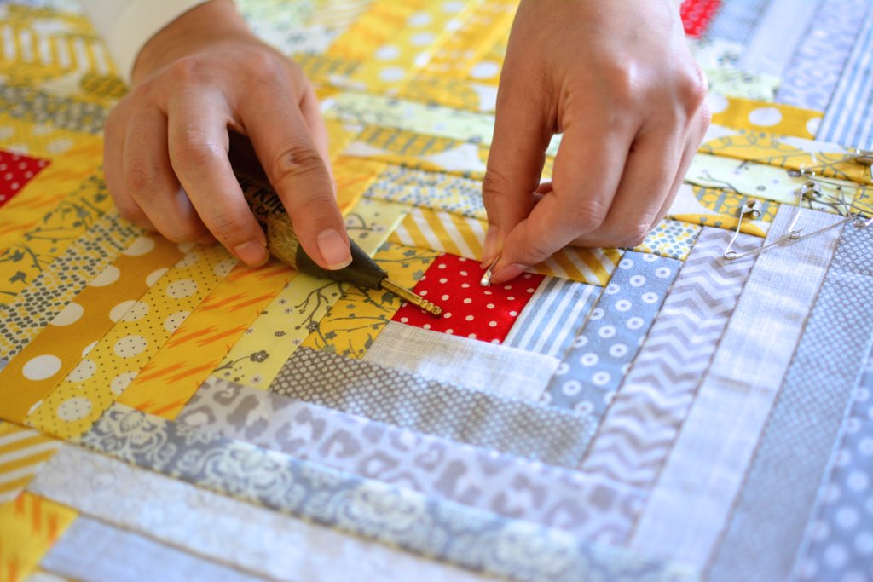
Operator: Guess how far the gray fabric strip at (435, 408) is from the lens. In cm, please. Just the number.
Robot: 49.6
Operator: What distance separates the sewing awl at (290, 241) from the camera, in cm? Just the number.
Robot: 55.9
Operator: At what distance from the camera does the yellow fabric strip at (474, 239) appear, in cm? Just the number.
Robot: 57.8
